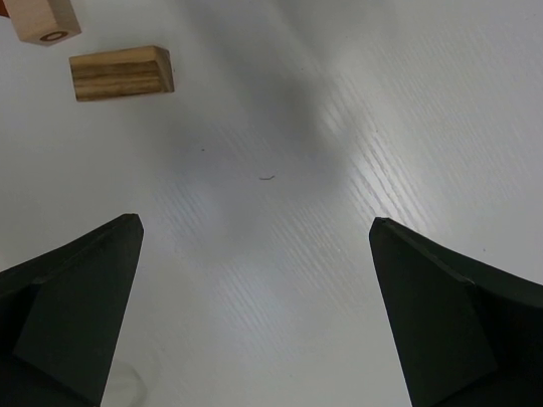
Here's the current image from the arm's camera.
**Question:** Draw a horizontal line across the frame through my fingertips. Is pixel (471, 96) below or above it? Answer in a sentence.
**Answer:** Pixel (471, 96) appears above the fingertips in the frame.

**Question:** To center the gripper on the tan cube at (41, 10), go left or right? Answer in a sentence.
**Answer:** Relative to the gripper, the tan cube at (41, 10) is on the left.

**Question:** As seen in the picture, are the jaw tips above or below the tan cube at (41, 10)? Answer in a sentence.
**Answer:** The jaw tips appear below the tan cube at (41, 10) in the picture.

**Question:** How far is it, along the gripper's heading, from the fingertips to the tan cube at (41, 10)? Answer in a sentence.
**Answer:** Along where the gripper points, the separation between its tips and the tan cube at (41, 10) is 167 mm.

